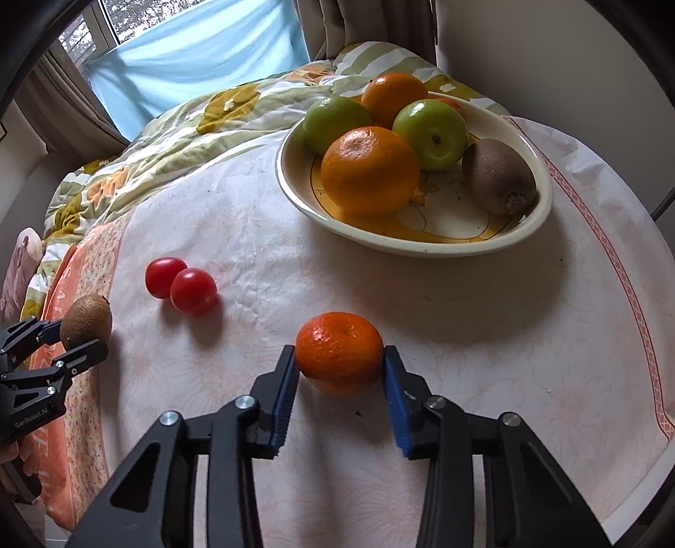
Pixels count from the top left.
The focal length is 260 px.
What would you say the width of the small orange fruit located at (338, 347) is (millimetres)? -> About 38 millimetres across.
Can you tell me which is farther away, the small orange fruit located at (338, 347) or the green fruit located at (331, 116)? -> The green fruit, by depth.
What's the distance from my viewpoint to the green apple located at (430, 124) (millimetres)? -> About 132 millimetres.
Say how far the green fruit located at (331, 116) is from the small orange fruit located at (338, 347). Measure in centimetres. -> I get 15.5 centimetres.
